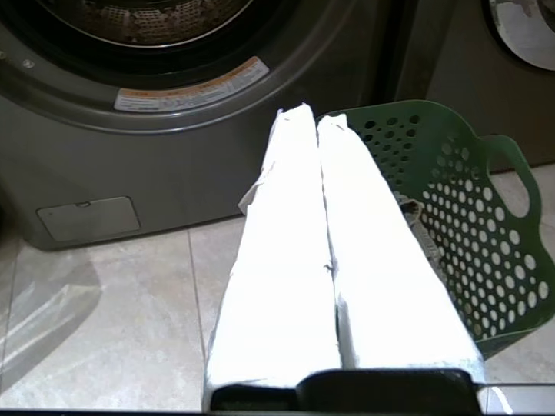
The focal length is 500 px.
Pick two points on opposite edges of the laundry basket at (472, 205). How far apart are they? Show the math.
True size ≈ 38.3 cm
Endpoints: (407, 100), (545, 322)
Size in pixels = sqrt((545 - 407)^2 + (322 - 100)^2) = 261 px
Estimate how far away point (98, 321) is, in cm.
90.2
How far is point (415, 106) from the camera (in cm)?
83.1
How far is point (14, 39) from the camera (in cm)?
66.4
